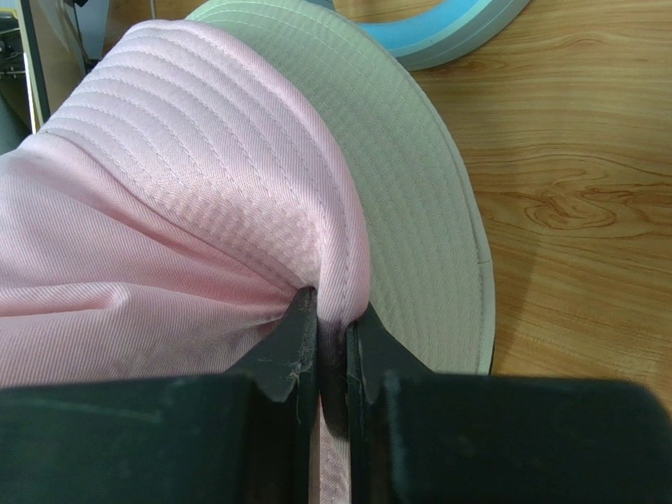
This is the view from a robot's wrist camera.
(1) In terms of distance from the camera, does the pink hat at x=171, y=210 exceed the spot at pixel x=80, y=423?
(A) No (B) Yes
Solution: (B)
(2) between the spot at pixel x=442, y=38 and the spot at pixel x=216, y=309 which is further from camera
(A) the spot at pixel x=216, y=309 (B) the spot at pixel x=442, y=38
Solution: (B)
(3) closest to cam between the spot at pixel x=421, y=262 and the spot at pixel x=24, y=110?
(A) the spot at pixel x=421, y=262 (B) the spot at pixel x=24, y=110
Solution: (A)
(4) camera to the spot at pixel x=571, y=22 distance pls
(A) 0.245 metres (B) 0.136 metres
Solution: (A)
